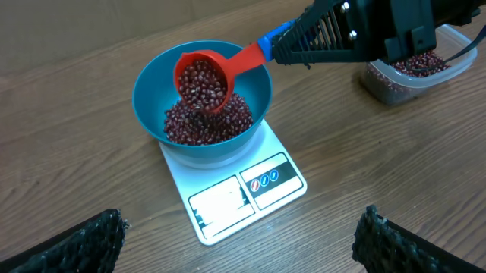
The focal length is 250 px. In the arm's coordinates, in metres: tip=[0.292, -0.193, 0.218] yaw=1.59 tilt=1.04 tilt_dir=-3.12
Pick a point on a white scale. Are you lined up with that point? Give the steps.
White scale: at (237, 186)
Going straight down, the gripper lands at: (241, 272)
Offset right in the image ≈ -0.007 m
Offset up in the image ≈ 0.097 m
Image right, in the arm's axes = (cos(yaw), sin(yaw)) = (cos(1.59), sin(1.59)) = (-0.019, 1.000)
Image up, in the arm's axes = (-sin(yaw), cos(yaw)) = (-1.000, -0.019)
Move = offset right × image right + offset up × image up = -0.007 × (-0.019, 1.000) + 0.097 × (-1.000, -0.019) = (-0.097, -0.009) m
New position = tip + move = (0.292, -0.193) + (-0.097, -0.009) = (0.195, -0.202) m
Length of the move = √((-0.097)² + (-0.009)²) = 0.097 m
Lined up (within 0.02 m)? 0.097 ≥ 0.02, so no
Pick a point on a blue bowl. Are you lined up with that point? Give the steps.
Blue bowl: at (156, 95)
Going straight down, the gripper lands at: (241, 272)
Offset right in the image ≈ -0.119 m
Offset up in the image ≈ 0.203 m
Image right, in the arm's axes = (cos(yaw), sin(yaw)) = (cos(1.59), sin(1.59)) = (-0.019, 1.000)
Image up, in the arm's axes = (-sin(yaw), cos(yaw)) = (-1.000, -0.019)
Move = offset right × image right + offset up × image up = -0.119 × (-0.019, 1.000) + 0.203 × (-1.000, -0.019) = (-0.201, -0.123) m
New position = tip + move = (0.292, -0.193) + (-0.201, -0.123) = (0.091, -0.316) m
Length of the move = √((-0.201)² + (-0.123)²) = 0.236 m
Lined up (within 0.02 m)? 0.236 ≥ 0.02, so no
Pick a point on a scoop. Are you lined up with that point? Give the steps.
Scoop: at (254, 56)
Going straight down, the gripper lands at: (241, 272)
Offset right in the image ≈ 0.009 m
Offset up in the image ≈ 0.162 m
Image right, in the arm's axes = (cos(yaw), sin(yaw)) = (cos(1.59), sin(1.59)) = (-0.019, 1.000)
Image up, in the arm's axes = (-sin(yaw), cos(yaw)) = (-1.000, -0.019)
Move = offset right × image right + offset up × image up = 0.009 × (-0.019, 1.000) + 0.162 × (-1.000, -0.019) = (-0.162, 0.006) m
New position = tip + move = (0.292, -0.193) + (-0.162, 0.006) = (0.130, -0.187) m
Length of the move = √((-0.162)² + 0.006²) = 0.162 m
Lined up (within 0.02 m)? 0.162 ≥ 0.02, so no
